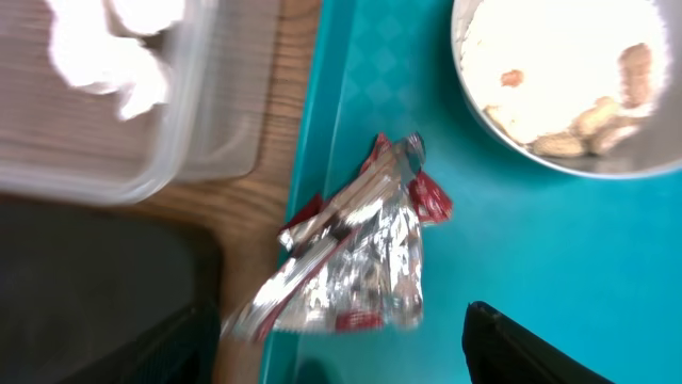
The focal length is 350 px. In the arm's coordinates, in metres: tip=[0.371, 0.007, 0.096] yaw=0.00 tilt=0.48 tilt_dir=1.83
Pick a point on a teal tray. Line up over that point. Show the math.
Teal tray: pixel (557, 245)
Going straight down, the gripper lands at: (363, 256)
Error right in the picture ≈ 0.100 m
Error up in the picture ≈ 0.009 m
Picture right, in the arm's axes = (cos(yaw), sin(yaw)) = (cos(0.00), sin(0.00)) = (1.000, 0.000)
Picture up, in the arm's axes = (-sin(yaw), cos(yaw)) = (0.000, 1.000)
Move = error right × picture right + error up × picture up = 0.100 × (1.000, 0.000) + 0.009 × (0.000, 1.000) = (0.100, 0.009) m
Target = tip + move = (0.371, 0.007) + (0.100, 0.009) = (0.471, 0.016) m
Distance to move = √(0.100² + 0.009²) = 0.100 m
Lined up before moving (within 0.02 m)? 0.100 ≥ 0.02, so no
